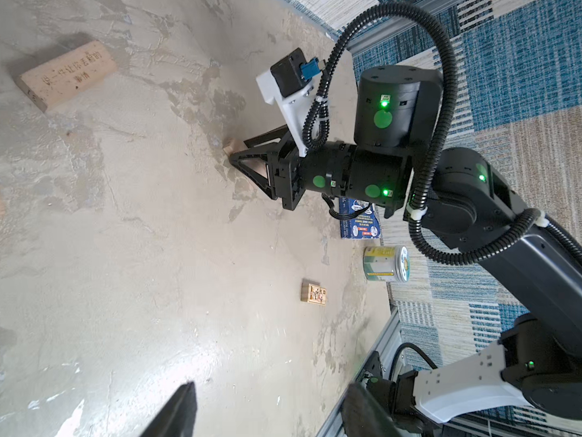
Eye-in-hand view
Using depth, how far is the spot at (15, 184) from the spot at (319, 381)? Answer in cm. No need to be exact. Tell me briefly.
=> About 49cm.
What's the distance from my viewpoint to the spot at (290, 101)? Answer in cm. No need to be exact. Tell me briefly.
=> Around 28cm.
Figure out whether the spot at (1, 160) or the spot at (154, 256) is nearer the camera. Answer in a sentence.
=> The spot at (1, 160) sits closer.
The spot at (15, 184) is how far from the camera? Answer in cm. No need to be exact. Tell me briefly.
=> Maybe 19cm.
